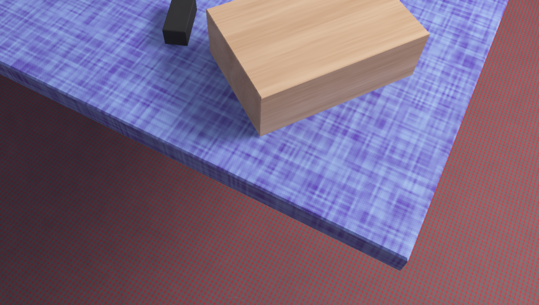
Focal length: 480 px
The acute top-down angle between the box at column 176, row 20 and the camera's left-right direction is 84 deg.
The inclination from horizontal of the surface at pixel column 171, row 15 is 0 deg.
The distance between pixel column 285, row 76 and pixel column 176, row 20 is 6.5 inches.
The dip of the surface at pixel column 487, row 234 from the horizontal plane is 0 deg.
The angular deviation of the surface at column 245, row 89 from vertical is 0 deg.
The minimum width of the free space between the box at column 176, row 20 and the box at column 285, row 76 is 1.1 inches.
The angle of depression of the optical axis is 59 deg.
